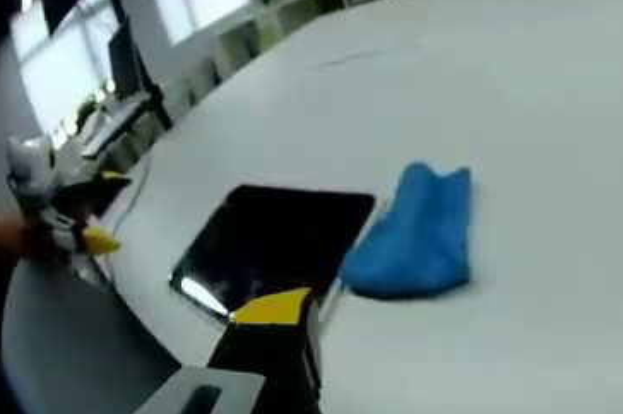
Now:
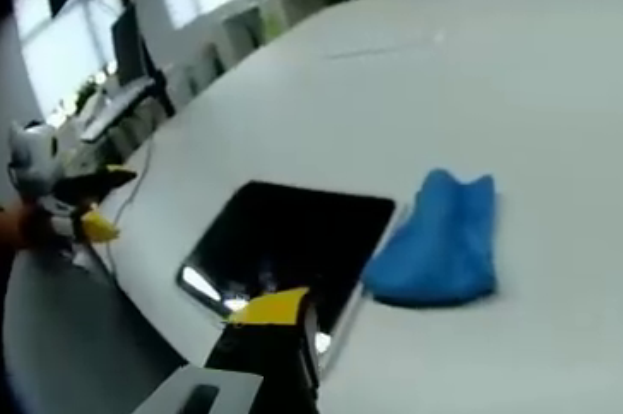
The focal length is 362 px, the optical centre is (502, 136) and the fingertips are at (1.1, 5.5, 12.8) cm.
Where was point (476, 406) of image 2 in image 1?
[451, 399]
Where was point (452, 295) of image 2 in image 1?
[427, 286]
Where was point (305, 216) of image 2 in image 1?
[291, 215]
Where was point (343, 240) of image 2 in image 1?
[324, 236]
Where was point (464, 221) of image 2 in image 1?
[441, 212]
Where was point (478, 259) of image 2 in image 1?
[453, 249]
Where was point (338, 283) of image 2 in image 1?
[319, 278]
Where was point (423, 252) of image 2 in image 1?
[400, 244]
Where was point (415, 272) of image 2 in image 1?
[390, 264]
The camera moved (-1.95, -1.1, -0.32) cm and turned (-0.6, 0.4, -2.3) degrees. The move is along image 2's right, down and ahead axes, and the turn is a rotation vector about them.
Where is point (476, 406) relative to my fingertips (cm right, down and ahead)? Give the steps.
In image 1: (451, 399)
Lens distortion: too large to triangulate
Depth ≈ 15.6 cm
Right of the camera ≈ -1.4 cm
Down from the camera ≈ 14.7 cm
From the fingertips = (right, down, depth) − fingertips = (-1.4, 14.7, 15.6) − (1.1, 5.5, 12.8) = (-2.5, 9.2, 2.8) cm
Between the fingers? no
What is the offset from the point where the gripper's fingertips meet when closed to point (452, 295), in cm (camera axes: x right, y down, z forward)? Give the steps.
In image 1: (427, 286)
Lens distortion: too large to triangulate
Depth ≈ 20.5 cm
Right of the camera ≈ -3.1 cm
Down from the camera ≈ 9.7 cm
From the fingertips = (right, down, depth) − fingertips = (-3.1, 9.7, 20.5) − (1.1, 5.5, 12.8) = (-4.2, 4.2, 7.7) cm
Between the fingers? no
